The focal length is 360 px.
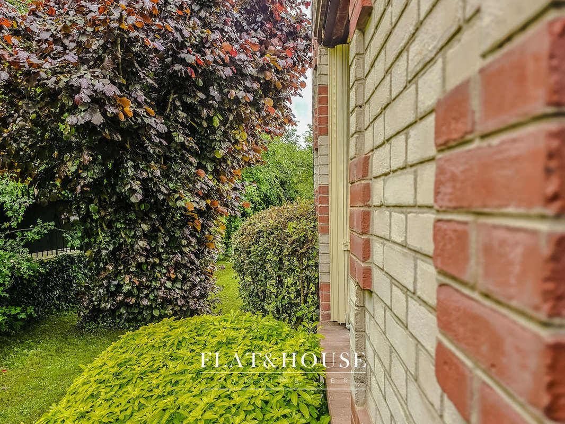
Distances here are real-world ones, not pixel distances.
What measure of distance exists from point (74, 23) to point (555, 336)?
4853mm

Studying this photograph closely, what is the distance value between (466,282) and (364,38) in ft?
4.34

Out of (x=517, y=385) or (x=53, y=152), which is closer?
(x=517, y=385)

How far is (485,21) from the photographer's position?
50cm

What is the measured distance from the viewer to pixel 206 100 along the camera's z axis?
486 cm

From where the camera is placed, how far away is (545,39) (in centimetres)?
36

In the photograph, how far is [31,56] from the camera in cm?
363

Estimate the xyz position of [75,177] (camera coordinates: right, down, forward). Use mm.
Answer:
(-2408, -404, 4203)

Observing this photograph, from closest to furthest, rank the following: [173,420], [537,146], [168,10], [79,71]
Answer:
[537,146] < [173,420] < [79,71] < [168,10]

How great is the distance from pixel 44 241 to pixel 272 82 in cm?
600

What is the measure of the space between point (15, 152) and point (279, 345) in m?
3.87

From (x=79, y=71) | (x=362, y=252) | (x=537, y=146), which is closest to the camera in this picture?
(x=537, y=146)

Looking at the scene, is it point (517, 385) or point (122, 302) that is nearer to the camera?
point (517, 385)

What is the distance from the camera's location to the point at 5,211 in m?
6.12

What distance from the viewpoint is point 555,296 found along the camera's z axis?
0.36 m

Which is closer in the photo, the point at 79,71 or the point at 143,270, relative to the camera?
the point at 79,71

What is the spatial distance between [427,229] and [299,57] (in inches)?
244

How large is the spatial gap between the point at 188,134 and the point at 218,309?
3561 millimetres

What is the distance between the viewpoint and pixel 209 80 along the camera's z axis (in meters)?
4.78

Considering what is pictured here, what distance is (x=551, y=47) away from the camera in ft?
1.18

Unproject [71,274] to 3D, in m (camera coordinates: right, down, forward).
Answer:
(-4.26, 1.27, 7.30)

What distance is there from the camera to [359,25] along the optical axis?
5.02 ft

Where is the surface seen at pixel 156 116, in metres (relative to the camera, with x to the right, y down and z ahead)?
(-1.59, -1.21, 4.57)
